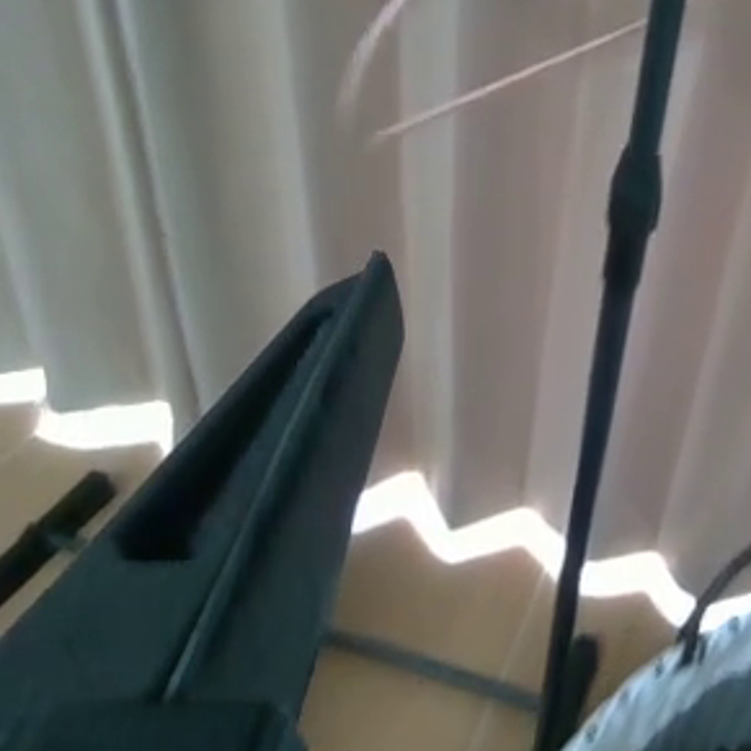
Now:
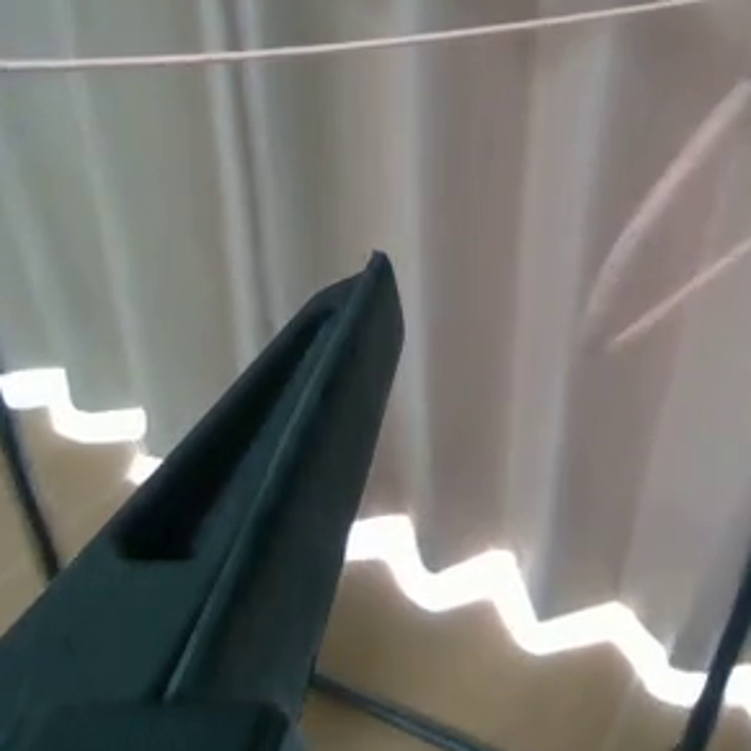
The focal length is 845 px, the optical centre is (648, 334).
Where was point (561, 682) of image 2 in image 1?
[476, 586]
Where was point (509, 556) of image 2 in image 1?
[418, 475]
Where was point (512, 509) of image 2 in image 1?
[419, 433]
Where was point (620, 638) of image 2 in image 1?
[530, 542]
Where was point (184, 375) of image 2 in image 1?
[83, 331]
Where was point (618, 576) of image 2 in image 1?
[522, 482]
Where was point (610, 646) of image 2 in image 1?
[521, 550]
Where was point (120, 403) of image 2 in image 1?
[19, 365]
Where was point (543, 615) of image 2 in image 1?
[454, 525]
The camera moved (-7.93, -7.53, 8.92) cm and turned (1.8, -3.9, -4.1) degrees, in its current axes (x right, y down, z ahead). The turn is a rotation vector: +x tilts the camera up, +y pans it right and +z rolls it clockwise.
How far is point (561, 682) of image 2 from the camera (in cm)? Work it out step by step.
Match in image 1: (476, 586)
Lens distortion: small
Without the rotation = (476, 586) rotated by (-1.8, 3.9, 4.1) degrees = (515, 601)
Parallax in y = 601 − 682 = -81 px
Pixels from centre = 601 − 334 = 267 px
Depth = (focal length × move down − pixels from centre × move ahead) / parallax = (845 × (-7.53) − 267 × 8.92) / (-81) = (-6362.85 − 2381.64) / (-81) = -8744.49 / (-81) = 108.0 cm
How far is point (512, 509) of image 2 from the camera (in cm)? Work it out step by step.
Match in image 1: (419, 433)
Lens distortion: small
Without the rotation = (419, 433) rotated by (-1.8, 3.9, 4.1) degrees = (472, 444)
Parallax in y = 444 − 509 = -65 px
Pixels from centre = 444 − 334 = 110 px
Depth = (focal length × move down − pixels from centre × move ahead) / parallax = (845 × (-7.53) − 110 × 8.92) / (-65) = (-6362.85 − 981.2) / (-65) = -7344.05 / (-65) = 113.0 cm
